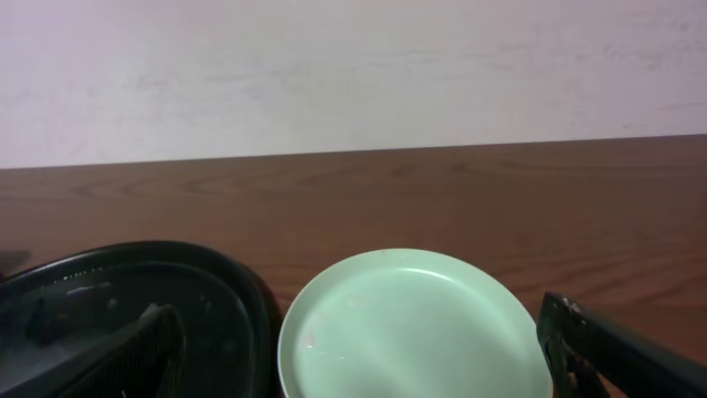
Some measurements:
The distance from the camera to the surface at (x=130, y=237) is 45.4 centimetres.
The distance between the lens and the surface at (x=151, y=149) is 65.7 centimetres.
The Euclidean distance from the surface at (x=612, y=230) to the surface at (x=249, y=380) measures 39.1 centimetres.
